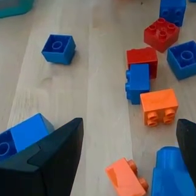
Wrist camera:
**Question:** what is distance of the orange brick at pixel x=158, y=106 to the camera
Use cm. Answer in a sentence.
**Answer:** From where the picture was taken, the orange brick at pixel x=158, y=106 is about 17.7 centimetres away.

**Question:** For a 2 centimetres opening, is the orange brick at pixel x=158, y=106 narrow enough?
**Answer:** No.

